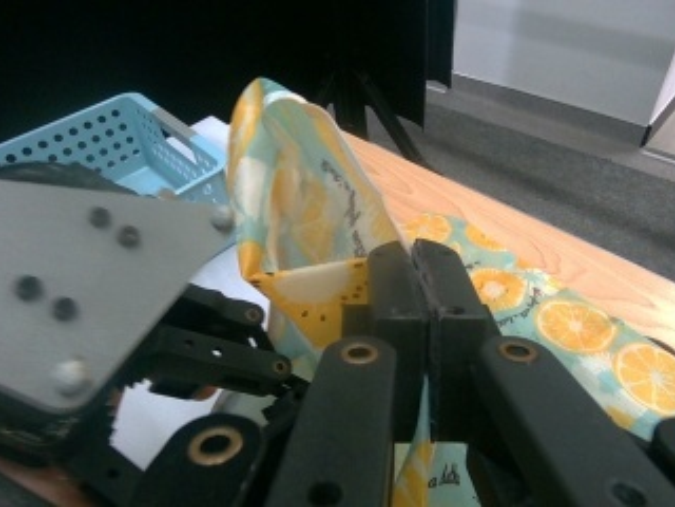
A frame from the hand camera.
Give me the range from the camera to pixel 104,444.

13.3 centimeters

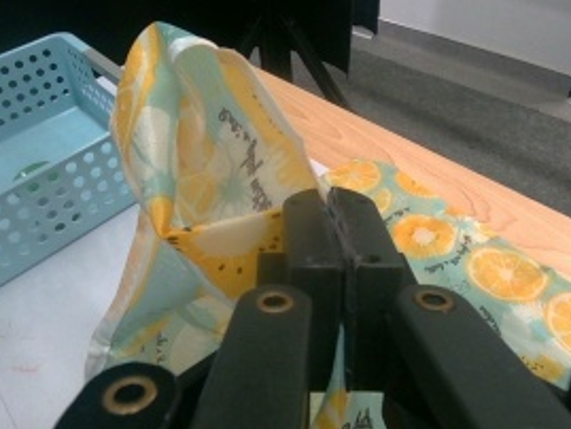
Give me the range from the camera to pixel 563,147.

133.7 centimeters

